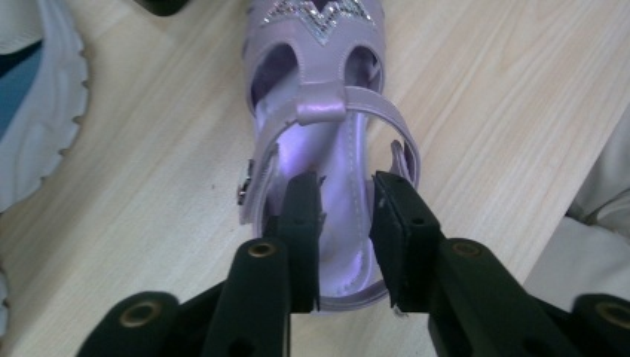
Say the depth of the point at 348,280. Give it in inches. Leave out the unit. 5.4
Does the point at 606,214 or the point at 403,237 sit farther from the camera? point at 606,214
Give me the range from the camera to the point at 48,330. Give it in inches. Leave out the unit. 6.1
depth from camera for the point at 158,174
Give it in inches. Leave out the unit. 6.6
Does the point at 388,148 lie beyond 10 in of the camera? No
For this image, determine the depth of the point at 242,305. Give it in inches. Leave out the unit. 2.2
